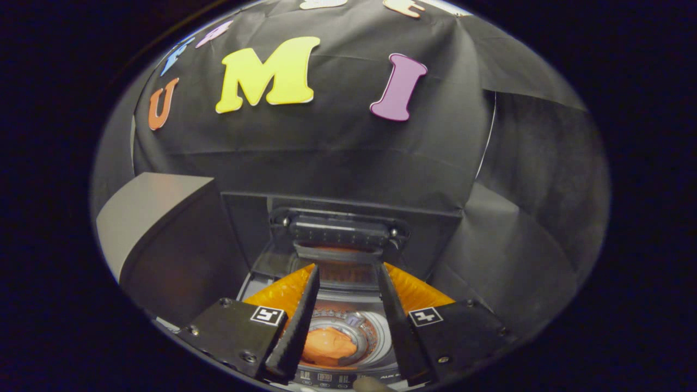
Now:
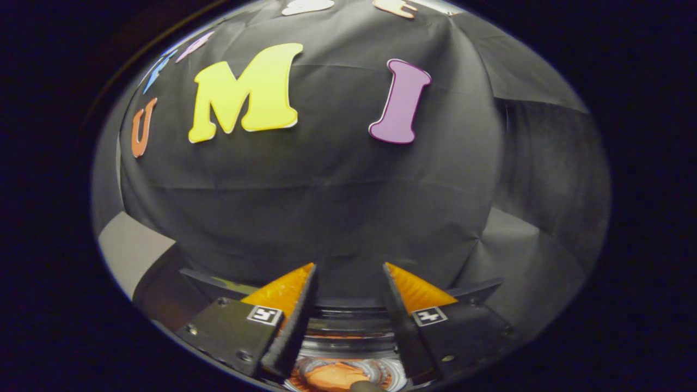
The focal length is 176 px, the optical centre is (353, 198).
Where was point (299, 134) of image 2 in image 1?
[313, 109]
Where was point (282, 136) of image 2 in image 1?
[298, 110]
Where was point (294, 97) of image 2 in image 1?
[311, 79]
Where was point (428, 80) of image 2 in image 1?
[424, 71]
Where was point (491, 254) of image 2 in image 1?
[473, 225]
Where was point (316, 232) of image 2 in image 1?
[320, 190]
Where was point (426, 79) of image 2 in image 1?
[423, 70]
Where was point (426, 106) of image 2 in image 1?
[422, 92]
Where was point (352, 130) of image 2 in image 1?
[357, 107]
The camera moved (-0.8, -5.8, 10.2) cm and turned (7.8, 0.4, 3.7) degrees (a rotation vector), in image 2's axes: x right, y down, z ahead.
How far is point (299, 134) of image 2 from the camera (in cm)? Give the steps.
Match in image 1: (313, 109)
Lens distortion: too large to triangulate
Depth ≈ 38.0 cm
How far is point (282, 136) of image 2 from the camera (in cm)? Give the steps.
Match in image 1: (298, 110)
Lens distortion: too large to triangulate
Depth ≈ 37.4 cm
